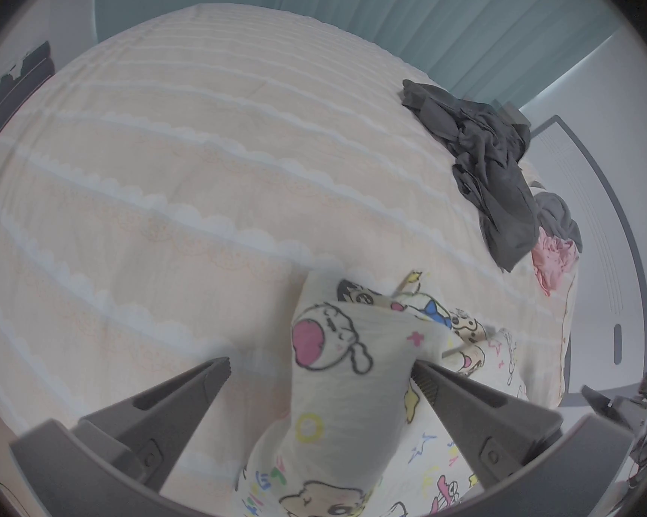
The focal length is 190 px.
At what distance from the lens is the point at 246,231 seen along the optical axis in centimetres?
13.3

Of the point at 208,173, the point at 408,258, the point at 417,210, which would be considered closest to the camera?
the point at 208,173

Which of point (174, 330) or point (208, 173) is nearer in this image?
point (174, 330)

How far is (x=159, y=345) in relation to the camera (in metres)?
0.088

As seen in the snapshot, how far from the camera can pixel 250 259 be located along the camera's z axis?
12.7 cm

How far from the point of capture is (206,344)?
3.91 inches

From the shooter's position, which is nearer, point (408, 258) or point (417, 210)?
point (408, 258)

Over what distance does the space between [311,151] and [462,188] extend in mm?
272

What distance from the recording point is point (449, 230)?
0.731 feet

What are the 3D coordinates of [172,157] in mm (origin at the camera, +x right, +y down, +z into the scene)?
(-128, -88, 129)

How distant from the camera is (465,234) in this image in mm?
238

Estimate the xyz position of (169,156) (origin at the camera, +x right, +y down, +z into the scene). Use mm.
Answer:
(-131, -89, 128)

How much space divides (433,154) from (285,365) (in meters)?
0.371

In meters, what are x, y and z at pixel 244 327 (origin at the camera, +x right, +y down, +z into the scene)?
(-0.049, 0.043, 0.112)

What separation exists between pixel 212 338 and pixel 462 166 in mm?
448

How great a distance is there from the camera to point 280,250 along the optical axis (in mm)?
137

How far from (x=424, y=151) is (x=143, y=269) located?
0.382 metres

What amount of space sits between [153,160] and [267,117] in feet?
0.402

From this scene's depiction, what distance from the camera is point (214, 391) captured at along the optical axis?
7.6 centimetres

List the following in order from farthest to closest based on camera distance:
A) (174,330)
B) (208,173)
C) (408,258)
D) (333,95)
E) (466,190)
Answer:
(466,190) > (333,95) > (408,258) > (208,173) > (174,330)

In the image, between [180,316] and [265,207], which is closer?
[180,316]

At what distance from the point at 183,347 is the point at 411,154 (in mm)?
337

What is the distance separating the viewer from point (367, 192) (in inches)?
7.37
